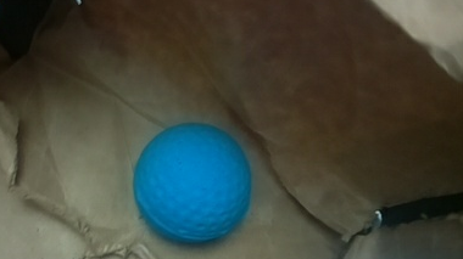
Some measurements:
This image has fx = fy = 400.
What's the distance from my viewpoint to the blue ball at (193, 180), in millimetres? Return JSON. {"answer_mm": 134}
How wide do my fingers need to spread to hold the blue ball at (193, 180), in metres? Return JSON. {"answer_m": 0.041}
